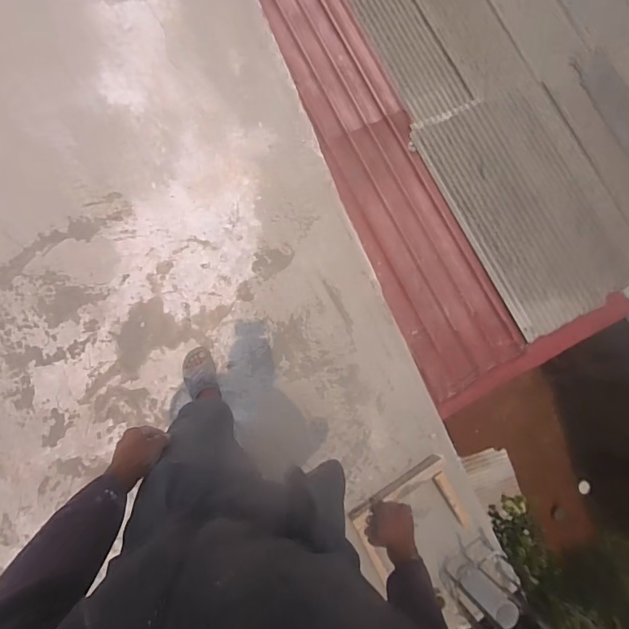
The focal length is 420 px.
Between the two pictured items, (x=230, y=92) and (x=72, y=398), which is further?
(x=230, y=92)

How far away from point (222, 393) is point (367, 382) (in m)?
0.540

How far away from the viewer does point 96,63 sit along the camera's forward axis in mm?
1582

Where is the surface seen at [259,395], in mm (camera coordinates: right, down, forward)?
(-201, 298, 1556)

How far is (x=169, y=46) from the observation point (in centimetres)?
162.9

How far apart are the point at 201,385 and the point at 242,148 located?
0.902 m

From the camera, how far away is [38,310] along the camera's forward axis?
145.4 centimetres

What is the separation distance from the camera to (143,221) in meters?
1.524

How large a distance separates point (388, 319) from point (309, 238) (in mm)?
439

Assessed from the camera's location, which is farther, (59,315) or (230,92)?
(230,92)

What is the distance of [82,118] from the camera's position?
155.4cm

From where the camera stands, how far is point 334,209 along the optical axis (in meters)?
1.648

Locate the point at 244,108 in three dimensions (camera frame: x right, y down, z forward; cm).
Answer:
(-26.9, -79.2, 162.2)

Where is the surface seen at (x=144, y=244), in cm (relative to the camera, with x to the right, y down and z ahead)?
(-61.0, -25.1, 151.7)

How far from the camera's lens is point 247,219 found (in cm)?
160.5

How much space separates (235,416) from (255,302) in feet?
1.387

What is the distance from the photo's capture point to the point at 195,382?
1483mm

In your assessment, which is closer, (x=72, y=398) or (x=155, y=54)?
(x=72, y=398)

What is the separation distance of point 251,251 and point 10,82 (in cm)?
108.4

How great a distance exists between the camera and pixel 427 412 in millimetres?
1622

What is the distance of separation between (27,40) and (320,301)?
1476mm
